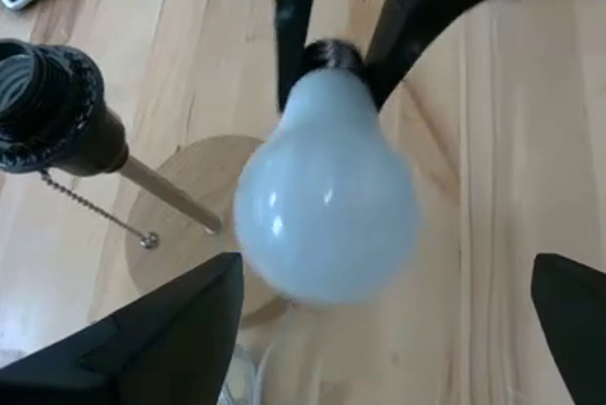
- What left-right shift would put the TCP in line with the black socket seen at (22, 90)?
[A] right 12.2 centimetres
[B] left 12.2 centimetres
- B
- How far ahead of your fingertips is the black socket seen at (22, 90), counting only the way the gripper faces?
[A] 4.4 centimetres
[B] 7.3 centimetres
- B
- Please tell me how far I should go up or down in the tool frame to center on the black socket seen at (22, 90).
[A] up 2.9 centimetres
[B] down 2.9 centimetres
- A
